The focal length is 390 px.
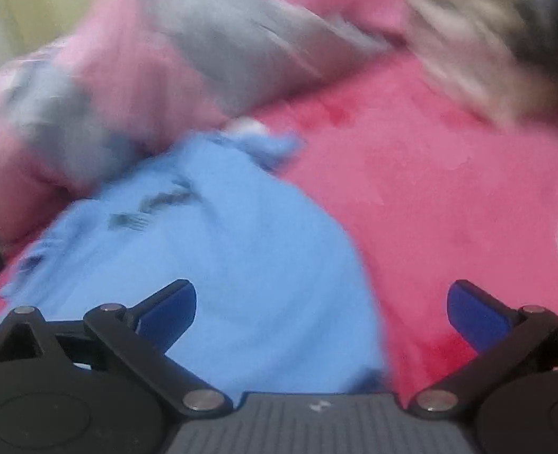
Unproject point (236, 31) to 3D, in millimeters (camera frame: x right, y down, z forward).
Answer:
(-76, -319, 591)

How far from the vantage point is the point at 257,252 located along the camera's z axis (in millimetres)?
307

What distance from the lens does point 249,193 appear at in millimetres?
402

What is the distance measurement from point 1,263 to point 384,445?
790 millimetres

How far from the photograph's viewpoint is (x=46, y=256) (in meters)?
0.503

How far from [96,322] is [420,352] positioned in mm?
151

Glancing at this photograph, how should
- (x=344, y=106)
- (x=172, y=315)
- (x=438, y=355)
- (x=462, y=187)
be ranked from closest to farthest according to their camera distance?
(x=172, y=315), (x=438, y=355), (x=462, y=187), (x=344, y=106)

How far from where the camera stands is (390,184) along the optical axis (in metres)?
0.319

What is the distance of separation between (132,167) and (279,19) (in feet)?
1.151

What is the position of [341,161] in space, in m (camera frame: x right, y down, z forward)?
(0.063, -0.067, 0.399)

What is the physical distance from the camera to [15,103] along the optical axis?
554mm

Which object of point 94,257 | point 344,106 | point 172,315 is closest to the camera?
point 172,315

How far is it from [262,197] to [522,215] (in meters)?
0.238

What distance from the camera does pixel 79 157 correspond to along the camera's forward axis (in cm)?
59.2

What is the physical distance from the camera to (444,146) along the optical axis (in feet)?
1.107

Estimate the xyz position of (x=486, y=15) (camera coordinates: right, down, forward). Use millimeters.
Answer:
(183, -189, 281)

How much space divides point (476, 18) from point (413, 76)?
25.1 cm

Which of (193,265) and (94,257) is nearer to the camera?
(193,265)

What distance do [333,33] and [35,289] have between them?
594mm

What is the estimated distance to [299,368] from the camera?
19.6 centimetres

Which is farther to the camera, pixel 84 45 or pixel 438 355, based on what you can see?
pixel 84 45

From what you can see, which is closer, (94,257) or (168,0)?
(94,257)

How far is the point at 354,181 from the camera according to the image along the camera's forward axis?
35.0cm
